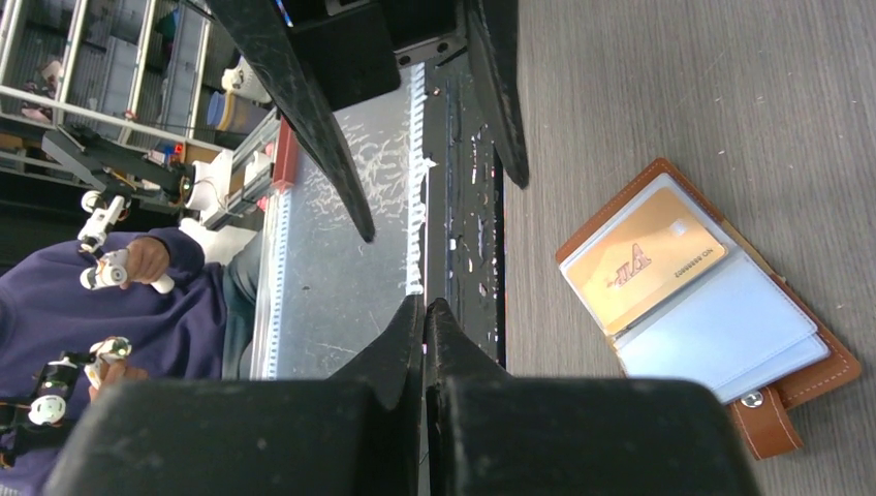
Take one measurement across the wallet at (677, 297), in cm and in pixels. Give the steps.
Physical size ≈ 15.6 cm
Opposite edges: (597, 213), (786, 413)
Size in pixels = √((786 − 597)² + (413 − 213)²) = 275 px
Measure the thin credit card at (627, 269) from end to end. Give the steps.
Physical size ≈ 8.3 cm
Opposite edges: (586, 300), (696, 219)
Size in pixels = √((696 − 586)² + (300 − 219)²) = 137 px
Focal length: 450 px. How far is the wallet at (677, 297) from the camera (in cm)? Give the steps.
Distance from the camera = focal length × physical size ÷ size in pixels = 450 × 15.6 ÷ 275 = 25.5 cm
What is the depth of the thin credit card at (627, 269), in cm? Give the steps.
Distance from the camera = focal length × physical size ÷ size in pixels = 450 × 8.3 ÷ 137 = 27.3 cm
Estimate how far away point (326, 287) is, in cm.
62.5
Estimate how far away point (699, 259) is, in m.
0.25
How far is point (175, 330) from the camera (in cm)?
107.7
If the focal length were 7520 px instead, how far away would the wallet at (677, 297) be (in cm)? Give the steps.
Distance from the camera = focal length × physical size ÷ size in pixels = 7520 × 15.6 ÷ 275 = 426.6 cm
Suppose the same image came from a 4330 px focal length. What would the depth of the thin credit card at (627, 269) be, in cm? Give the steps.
Distance from the camera = focal length × physical size ÷ size in pixels = 4330 × 8.3 ÷ 137 = 262.3 cm
